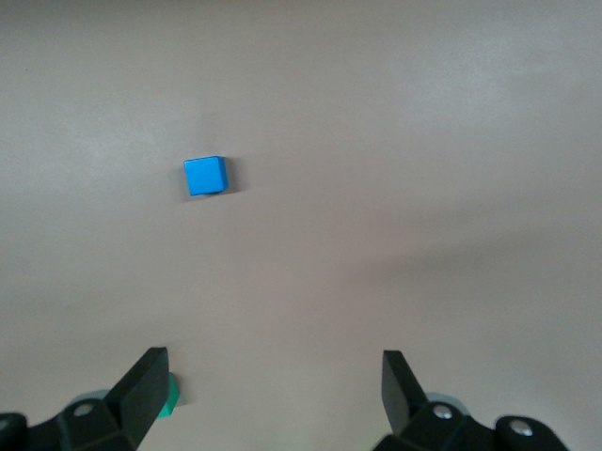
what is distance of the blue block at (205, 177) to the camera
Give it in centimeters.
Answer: roughly 50.6 cm
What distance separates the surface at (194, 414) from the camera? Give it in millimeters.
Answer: roughly 622 mm
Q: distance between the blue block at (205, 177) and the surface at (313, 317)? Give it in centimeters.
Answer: roughly 28.2 cm
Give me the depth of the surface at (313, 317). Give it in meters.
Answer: roughly 0.599 m
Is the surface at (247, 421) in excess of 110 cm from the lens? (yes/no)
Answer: no
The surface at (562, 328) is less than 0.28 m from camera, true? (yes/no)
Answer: no
